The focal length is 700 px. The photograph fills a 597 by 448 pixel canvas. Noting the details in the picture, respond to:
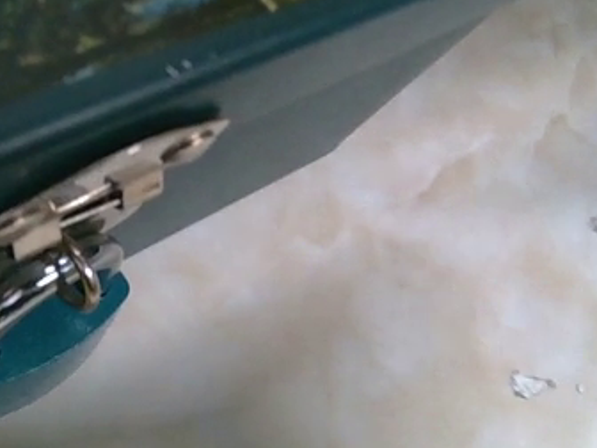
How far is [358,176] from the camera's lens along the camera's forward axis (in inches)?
5.87

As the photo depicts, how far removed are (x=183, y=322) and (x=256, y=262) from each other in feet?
0.06

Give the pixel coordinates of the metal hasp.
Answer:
(111,192)

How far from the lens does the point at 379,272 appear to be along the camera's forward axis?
0.14 metres

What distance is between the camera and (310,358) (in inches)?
5.06

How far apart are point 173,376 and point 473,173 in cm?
8.6

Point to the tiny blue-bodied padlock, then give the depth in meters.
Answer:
(36,340), 0.083 meters

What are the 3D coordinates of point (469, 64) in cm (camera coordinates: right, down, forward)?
(4.1, -3.8, 17.8)

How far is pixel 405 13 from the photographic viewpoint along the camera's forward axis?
66mm

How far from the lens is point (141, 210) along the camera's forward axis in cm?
9.2

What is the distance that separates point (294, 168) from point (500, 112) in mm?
64

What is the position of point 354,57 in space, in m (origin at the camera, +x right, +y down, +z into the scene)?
(0.005, -0.016, 0.070)

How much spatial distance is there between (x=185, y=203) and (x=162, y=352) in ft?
0.09

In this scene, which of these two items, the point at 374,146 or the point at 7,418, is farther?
the point at 374,146

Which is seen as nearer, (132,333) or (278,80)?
(278,80)

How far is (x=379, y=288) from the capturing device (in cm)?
14.1

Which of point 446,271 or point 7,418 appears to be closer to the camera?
point 7,418

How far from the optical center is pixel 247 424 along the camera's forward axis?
11.8cm

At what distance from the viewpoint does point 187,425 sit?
4.46 inches

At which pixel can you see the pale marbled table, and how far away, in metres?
[480,278], 0.155 metres
